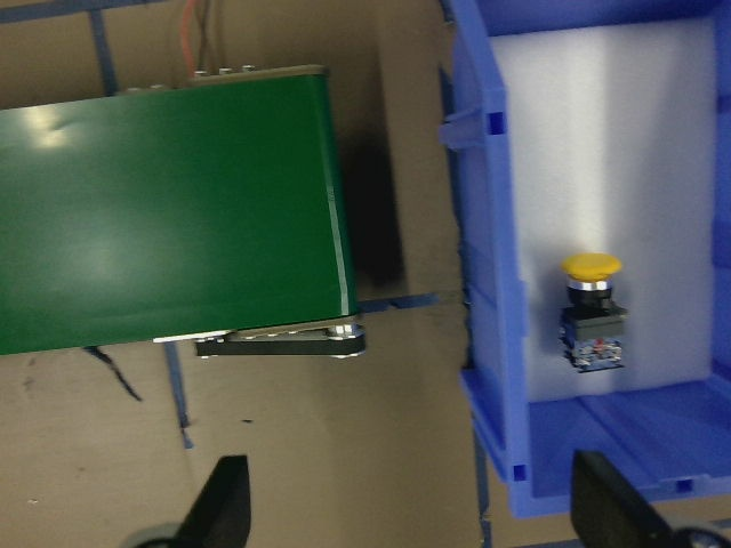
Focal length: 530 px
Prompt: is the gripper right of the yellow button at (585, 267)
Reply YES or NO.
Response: NO

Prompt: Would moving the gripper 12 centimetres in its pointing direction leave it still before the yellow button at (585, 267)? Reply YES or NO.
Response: YES

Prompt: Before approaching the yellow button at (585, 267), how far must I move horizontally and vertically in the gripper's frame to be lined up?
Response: right 13.4 centimetres, then up 4.4 centimetres

